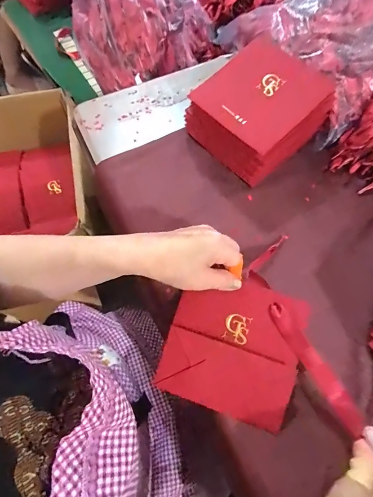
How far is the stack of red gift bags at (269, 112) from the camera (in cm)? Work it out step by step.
Edge pixels: (305, 63), (213, 156)
True span ≈ 18.6 cm
Span in the image = sqrt((305 - 213)^2 + (156 - 63)^2) = 131 px
Focal length ≈ 320 px
Distance from the camera = focal length * true span / span in the image = 320 * 18.6 / 131 = 45.4 cm
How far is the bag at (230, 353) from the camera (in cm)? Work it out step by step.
Edge pixels: (255, 274), (208, 408)
True span ≈ 15.6 cm
Span in the image = sqrt((255 - 208)^2 + (408 - 274)^2) = 142 px
Distance from the camera = focal length * true span / span in the image = 320 * 15.6 / 142 = 35.2 cm
